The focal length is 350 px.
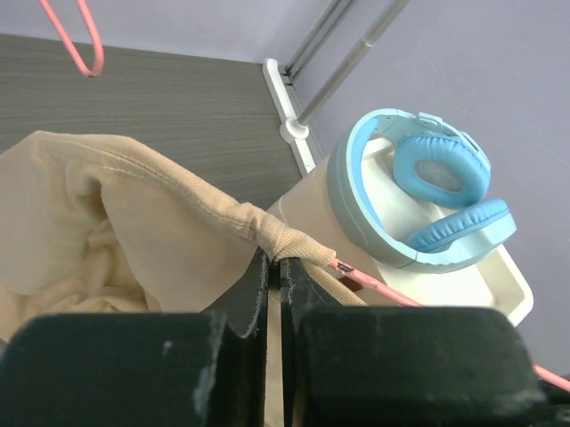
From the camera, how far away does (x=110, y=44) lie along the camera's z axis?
609 mm

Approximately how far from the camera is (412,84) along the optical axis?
0.661 metres

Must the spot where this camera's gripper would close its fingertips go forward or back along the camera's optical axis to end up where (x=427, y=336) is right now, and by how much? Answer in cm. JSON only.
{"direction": "back", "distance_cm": 11.6}

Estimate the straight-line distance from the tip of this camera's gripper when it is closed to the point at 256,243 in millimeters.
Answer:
11

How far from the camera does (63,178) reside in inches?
7.31

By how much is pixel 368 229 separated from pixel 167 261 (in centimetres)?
18.8

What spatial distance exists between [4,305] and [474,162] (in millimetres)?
533

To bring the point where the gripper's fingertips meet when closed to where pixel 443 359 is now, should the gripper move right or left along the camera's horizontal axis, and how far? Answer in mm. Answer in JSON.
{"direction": "right", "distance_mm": 18}

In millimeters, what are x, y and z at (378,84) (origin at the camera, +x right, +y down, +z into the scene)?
(190, -270, 719)

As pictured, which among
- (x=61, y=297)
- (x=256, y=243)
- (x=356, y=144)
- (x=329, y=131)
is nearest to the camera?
(x=256, y=243)

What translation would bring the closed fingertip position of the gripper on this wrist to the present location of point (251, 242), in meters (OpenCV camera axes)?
(-0.012, -0.006, 0.007)

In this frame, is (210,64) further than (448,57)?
Yes

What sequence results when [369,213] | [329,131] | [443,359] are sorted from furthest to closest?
[329,131]
[369,213]
[443,359]

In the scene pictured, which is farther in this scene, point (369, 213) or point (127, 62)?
point (127, 62)

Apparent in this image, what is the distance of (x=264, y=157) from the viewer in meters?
0.679

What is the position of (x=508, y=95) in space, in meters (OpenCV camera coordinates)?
(0.350, -0.188, 0.543)

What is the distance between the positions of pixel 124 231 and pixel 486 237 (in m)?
0.311

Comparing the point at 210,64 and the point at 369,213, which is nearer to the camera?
the point at 369,213

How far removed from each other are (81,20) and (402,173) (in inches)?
21.65

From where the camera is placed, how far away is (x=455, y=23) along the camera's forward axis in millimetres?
583

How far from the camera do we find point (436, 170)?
1.345 feet

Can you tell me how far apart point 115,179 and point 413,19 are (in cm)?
65.8

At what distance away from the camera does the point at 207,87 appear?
2.230ft

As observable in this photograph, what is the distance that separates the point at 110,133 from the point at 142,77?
139 mm

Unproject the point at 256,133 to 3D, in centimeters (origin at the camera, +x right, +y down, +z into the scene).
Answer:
(-5.9, -16.2, 69.6)

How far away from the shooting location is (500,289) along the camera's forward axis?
44.9 centimetres

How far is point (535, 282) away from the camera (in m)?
0.557
